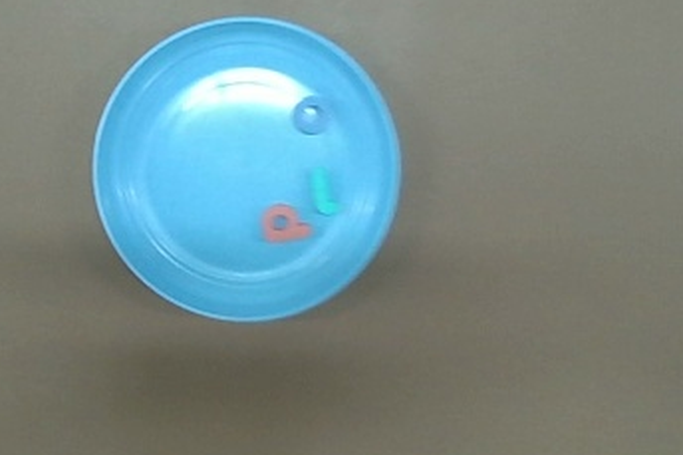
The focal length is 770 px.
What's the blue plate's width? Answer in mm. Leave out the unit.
198
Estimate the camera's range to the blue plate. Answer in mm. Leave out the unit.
516
